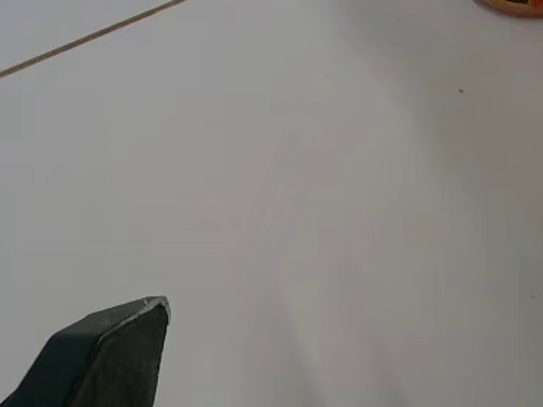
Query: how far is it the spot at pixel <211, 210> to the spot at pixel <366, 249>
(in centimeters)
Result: About 5.6cm
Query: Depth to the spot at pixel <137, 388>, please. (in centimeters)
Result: About 8.4cm
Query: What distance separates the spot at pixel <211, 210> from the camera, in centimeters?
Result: About 20.1cm
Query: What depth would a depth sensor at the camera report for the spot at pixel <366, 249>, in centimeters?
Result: About 17.9cm
